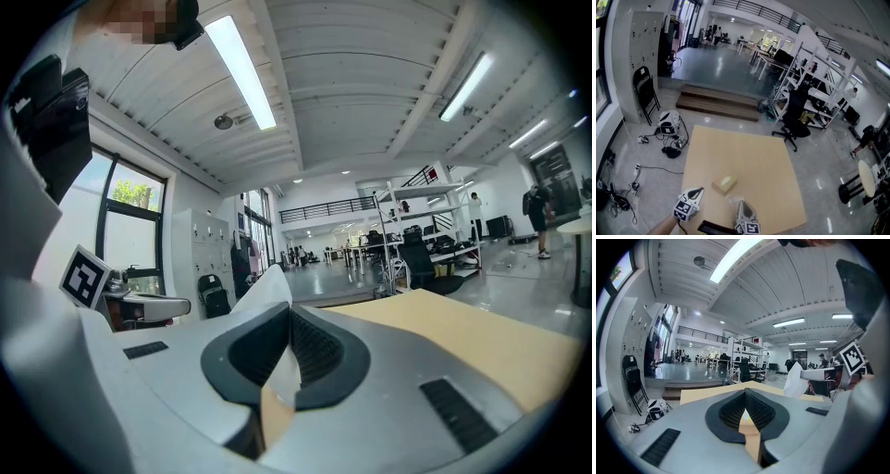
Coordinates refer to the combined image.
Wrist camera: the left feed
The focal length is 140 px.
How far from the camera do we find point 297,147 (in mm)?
1944

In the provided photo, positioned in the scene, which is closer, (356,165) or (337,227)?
(356,165)

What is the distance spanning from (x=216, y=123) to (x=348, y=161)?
2.362m

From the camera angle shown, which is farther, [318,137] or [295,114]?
[318,137]

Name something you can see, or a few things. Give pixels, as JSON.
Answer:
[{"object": "white tissue", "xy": [262, 289]}]

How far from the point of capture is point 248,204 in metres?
4.105

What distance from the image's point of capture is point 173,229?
5.234ft

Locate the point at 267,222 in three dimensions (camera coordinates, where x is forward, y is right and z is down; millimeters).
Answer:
(4834, -879, -463)

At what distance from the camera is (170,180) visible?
5.709ft

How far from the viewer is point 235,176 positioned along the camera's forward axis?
269.8 cm

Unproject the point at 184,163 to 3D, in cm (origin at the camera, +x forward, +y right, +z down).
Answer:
(179.0, -175.7, -117.7)

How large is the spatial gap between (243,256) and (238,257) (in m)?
0.152

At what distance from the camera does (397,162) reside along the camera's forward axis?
2.383 meters

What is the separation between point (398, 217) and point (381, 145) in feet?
4.944

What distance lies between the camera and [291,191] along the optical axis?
4942 millimetres

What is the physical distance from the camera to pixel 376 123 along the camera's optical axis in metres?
1.648

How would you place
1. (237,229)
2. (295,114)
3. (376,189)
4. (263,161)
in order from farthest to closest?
(376,189), (237,229), (263,161), (295,114)

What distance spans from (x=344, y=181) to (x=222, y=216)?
414.8 cm
